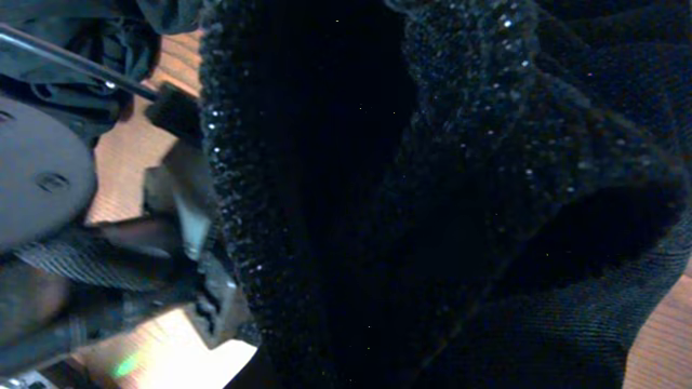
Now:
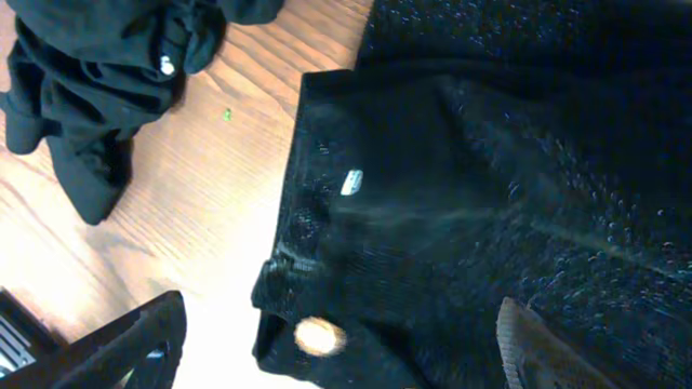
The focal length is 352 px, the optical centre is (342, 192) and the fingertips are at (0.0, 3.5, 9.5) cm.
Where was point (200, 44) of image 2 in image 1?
[137, 57]
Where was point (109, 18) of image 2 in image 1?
[47, 42]
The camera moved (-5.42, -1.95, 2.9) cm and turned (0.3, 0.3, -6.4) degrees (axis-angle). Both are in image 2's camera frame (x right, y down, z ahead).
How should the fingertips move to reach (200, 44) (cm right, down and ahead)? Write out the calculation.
Match in image 1: (137, 57)
Lens distortion: small
With the camera's turn undone = (137, 57) rotated by (-0.3, -0.3, 6.4) degrees = (151, 37)
Shift in x = 151 - 200 = -49 px
Pixels from centre = 151 - 342 = -191 px
Depth = (focal length * move right - pixels from centre * move ahead) / shift = (352 * (-5.42) - (-191) * 2.9) / (-49) = (-1907.84 - (-553.9)) / (-49) = -1353.94 / (-49) = 27.6 cm
Right of the camera = (x - centre x) * depth / focal length = (200 - 342) * 27.6 / 352 = -11.1 cm
Down from the camera = (y - centre y) * depth / focal length = (44 - 192) * 27.6 / 352 = -11.6 cm
Offset = (right, down, depth) - fingertips = (-11.1, -11.6, 27.6) - (0.0, 3.5, 9.5) = (-11.1, -15.1, 18.1) cm
Is that point where the fingertips would close? no
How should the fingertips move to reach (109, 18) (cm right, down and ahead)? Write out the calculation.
Match in image 1: (47, 42)
Lens distortion: small
With the camera's turn undone = (47, 42) rotated by (-0.3, -0.3, 6.4) degrees = (63, 11)
Shift in x = 63 - 109 = -46 px
Pixels from centre = 63 - 342 = -279 px
Depth = (focal length * move right - pixels from centre * move ahead) / shift = (352 * (-5.42) - (-279) * 2.9) / (-46) = (-1907.84 - (-809.1)) / (-46) = -1098.74 / (-46) = 23.9 cm
Right of the camera: about -16.0 cm
Down from the camera: about -12.0 cm
Offset = (right, down, depth) - fingertips = (-16.0, -12.0, 23.9) - (0.0, 3.5, 9.5) = (-16.0, -15.5, 14.4) cm
Is that point where the fingertips would close? no
